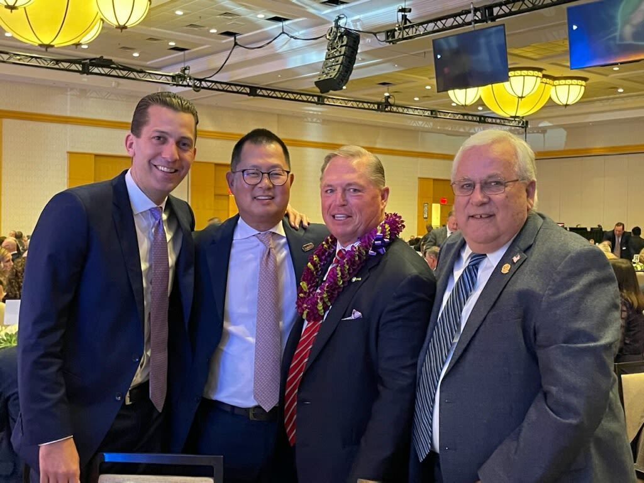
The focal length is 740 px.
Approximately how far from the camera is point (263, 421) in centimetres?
267

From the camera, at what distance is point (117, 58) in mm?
14641

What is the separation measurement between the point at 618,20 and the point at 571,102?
7935 millimetres

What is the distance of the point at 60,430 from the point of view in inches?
85.8

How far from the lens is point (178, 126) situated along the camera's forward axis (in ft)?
8.20

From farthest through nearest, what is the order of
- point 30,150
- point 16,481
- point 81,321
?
point 30,150, point 16,481, point 81,321

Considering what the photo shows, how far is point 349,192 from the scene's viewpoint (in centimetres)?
245

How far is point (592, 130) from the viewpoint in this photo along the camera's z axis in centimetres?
2083

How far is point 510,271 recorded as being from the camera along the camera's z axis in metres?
2.04

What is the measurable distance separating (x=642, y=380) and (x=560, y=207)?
19522 mm

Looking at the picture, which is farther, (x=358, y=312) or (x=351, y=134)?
(x=351, y=134)

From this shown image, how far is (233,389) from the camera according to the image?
2.67 metres

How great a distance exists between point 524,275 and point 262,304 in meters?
1.04

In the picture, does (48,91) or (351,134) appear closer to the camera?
(48,91)

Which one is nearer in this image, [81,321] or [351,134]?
[81,321]

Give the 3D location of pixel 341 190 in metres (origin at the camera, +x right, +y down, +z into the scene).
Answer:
(0.06, -0.17, 2.44)

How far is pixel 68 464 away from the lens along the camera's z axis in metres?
2.19

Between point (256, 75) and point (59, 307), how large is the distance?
12461mm

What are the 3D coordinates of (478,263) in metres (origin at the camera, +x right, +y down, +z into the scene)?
(0.47, 0.07, 2.20)

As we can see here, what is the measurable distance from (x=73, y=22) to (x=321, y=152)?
12.9m

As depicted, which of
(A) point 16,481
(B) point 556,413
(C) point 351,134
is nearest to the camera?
(B) point 556,413

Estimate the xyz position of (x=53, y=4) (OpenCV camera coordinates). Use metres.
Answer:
(-2.44, -2.15, 6.70)

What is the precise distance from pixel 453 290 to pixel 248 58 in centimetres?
1189
